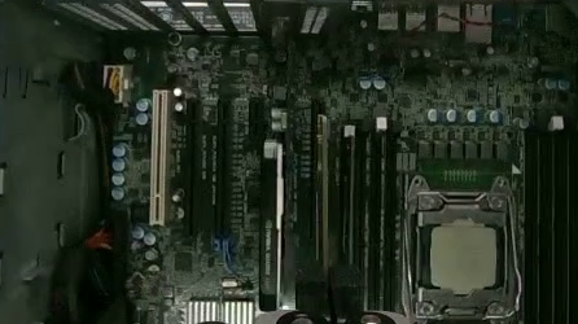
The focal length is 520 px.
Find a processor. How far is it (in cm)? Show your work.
Position in the image: (464, 255)
Edge pixels: (463, 219), (463, 293)
Size in the image = 293 - 219 = 74 px
True size ≈ 4.8 cm
Distance = focal length × true size / size in the image = 520 × 4.8 / 74 = 33.7 cm
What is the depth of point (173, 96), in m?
0.335
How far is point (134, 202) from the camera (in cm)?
33.2
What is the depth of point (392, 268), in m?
0.336
